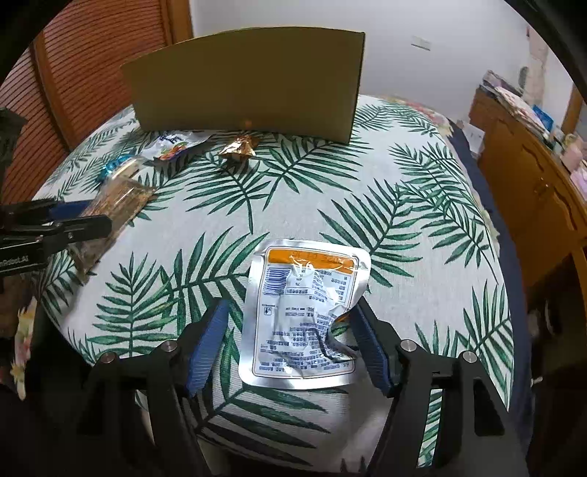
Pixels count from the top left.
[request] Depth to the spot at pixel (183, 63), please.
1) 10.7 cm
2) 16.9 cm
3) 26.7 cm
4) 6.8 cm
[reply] 2) 16.9 cm
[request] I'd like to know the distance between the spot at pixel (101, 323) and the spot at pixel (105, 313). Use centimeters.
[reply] 0.8 cm
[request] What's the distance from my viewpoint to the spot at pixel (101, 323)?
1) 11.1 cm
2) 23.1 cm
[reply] 1) 11.1 cm
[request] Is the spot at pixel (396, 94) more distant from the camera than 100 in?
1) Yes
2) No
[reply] 2) No
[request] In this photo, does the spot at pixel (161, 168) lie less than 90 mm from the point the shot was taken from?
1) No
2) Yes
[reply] 1) No
